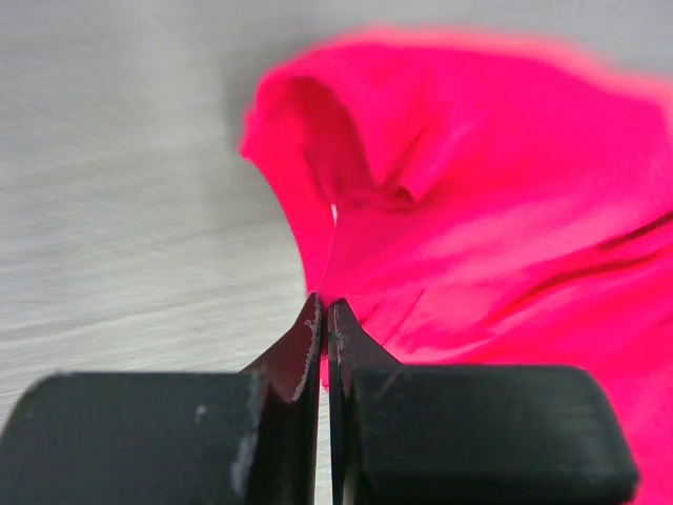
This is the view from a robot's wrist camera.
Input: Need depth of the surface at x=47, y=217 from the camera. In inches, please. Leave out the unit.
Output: 10
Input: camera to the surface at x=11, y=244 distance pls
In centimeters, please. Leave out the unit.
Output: 25
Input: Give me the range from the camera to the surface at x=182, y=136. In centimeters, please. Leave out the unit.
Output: 25
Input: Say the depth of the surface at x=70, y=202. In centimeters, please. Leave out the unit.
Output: 25
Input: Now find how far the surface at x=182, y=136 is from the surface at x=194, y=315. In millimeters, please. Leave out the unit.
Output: 114
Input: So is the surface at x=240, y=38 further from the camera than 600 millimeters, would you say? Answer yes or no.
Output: No
